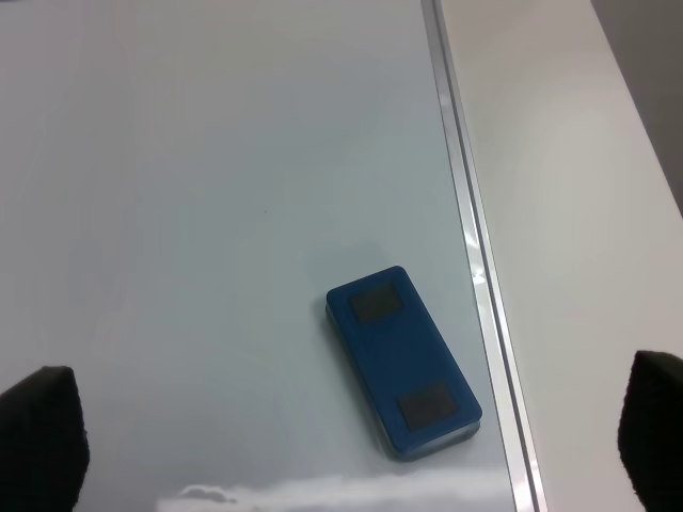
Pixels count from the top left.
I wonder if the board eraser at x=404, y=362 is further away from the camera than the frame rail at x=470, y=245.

Nope.

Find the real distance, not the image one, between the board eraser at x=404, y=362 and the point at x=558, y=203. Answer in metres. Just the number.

0.194

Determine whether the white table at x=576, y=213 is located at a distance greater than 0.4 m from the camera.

Yep.

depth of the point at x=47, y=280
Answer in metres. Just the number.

0.446

